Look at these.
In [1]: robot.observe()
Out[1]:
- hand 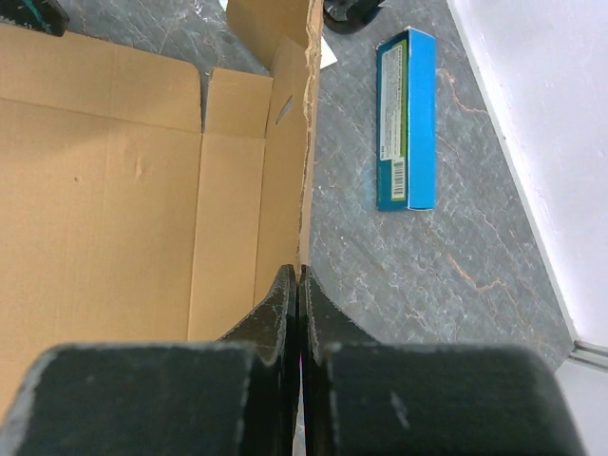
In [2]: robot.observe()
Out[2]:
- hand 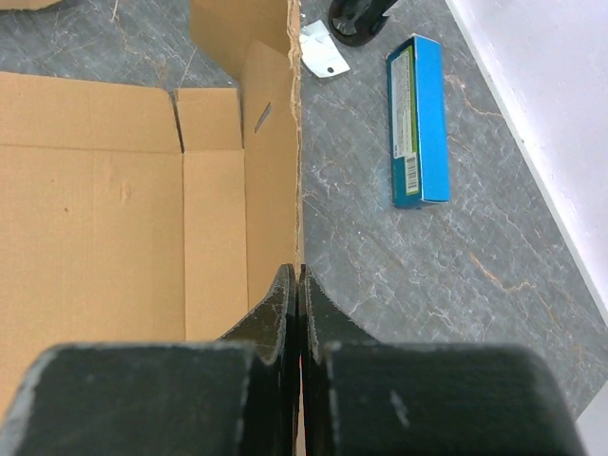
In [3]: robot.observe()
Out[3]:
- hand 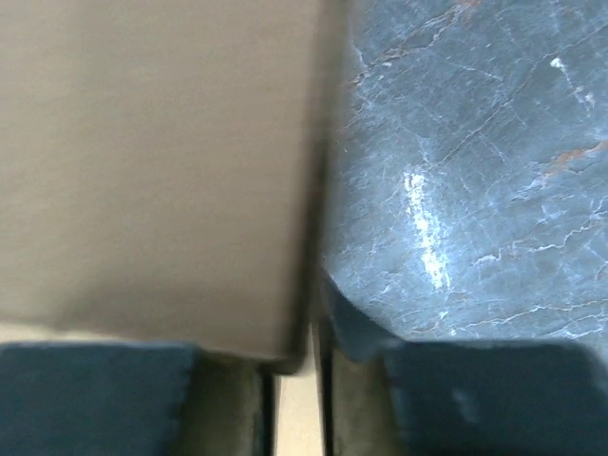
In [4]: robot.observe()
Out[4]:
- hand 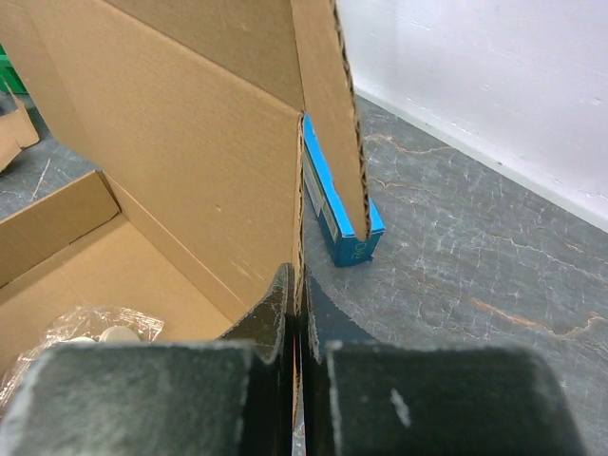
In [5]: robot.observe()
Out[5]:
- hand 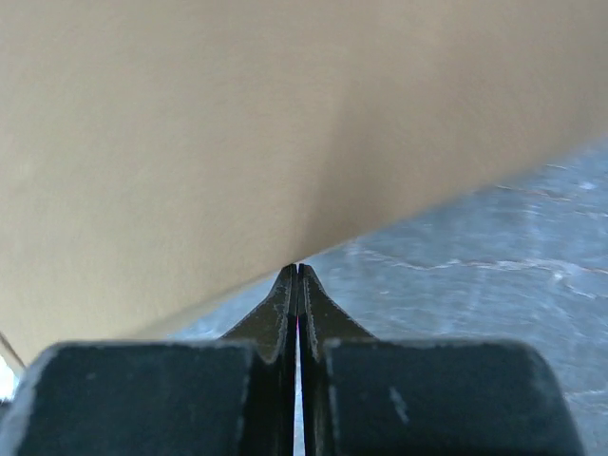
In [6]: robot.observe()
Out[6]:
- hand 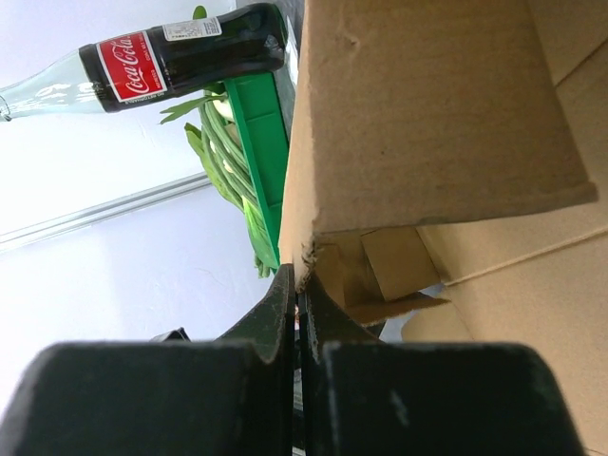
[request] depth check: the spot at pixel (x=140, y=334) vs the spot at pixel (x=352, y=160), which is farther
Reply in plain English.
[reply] The spot at pixel (x=140, y=334) sits farther back.
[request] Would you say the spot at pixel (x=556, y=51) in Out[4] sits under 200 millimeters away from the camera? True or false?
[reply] false
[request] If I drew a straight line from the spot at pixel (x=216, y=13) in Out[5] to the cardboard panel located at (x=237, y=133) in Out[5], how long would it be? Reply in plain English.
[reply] My estimate is 49 millimeters.
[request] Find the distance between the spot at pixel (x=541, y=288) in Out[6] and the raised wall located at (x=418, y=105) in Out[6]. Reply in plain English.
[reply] They're about 116 millimeters apart.
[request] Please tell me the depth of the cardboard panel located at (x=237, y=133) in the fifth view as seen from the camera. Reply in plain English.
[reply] Its depth is about 163 millimeters.
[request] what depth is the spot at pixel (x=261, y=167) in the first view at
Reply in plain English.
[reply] Maybe 356 millimeters.
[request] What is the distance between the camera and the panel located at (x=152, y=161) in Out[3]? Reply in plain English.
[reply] Around 231 millimeters.
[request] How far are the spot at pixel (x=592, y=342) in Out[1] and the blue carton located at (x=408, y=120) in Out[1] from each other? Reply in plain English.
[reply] That's roughly 540 millimeters.
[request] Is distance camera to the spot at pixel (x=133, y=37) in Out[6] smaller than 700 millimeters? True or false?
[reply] true
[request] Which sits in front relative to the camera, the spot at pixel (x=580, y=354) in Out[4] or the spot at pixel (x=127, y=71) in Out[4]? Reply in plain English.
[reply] The spot at pixel (x=127, y=71) in Out[4] is closest.
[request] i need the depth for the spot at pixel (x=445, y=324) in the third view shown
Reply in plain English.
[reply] It's roughly 232 millimeters from the lens.
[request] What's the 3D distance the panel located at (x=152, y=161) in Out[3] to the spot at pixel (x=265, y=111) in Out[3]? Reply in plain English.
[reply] Around 78 millimeters, point to point.
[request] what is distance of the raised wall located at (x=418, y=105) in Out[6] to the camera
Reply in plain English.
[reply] Approximately 84 millimeters.
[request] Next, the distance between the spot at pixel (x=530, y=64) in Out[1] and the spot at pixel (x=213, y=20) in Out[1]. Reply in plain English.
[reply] About 396 millimeters.
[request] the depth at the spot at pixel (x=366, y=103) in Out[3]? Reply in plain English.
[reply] I'd say 208 millimeters.
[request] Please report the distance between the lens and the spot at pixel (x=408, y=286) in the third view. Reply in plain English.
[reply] 230 millimeters from the camera.
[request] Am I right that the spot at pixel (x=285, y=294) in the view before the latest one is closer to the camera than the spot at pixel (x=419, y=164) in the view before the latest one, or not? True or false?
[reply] true
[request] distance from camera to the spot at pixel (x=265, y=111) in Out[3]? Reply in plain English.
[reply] It's 218 millimeters away.
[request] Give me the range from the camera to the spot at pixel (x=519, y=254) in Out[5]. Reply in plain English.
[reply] Around 180 millimeters.
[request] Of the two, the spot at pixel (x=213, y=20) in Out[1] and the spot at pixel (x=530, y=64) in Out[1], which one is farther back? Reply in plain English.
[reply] The spot at pixel (x=530, y=64) in Out[1] is farther.
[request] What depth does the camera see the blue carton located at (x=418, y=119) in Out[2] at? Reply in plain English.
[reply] Its depth is about 404 millimeters.
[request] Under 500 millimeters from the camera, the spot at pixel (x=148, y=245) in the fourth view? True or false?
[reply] true
